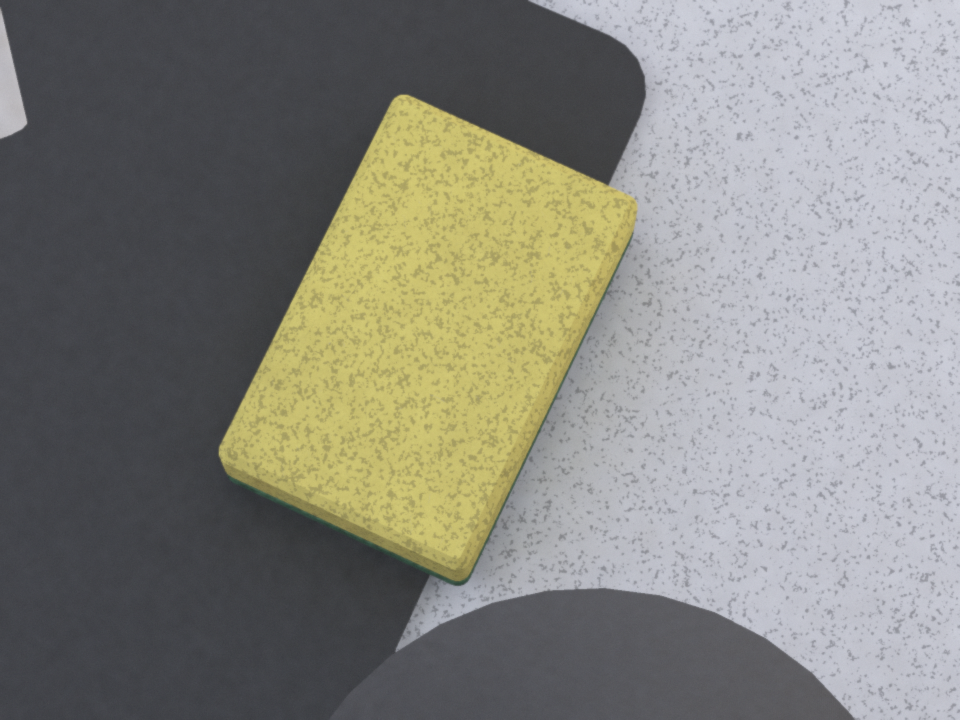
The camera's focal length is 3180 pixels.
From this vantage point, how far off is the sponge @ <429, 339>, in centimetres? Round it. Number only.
65

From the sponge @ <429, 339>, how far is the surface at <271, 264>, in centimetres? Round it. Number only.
5

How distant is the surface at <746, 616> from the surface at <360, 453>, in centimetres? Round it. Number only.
9

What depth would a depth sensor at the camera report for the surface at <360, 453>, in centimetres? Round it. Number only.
64

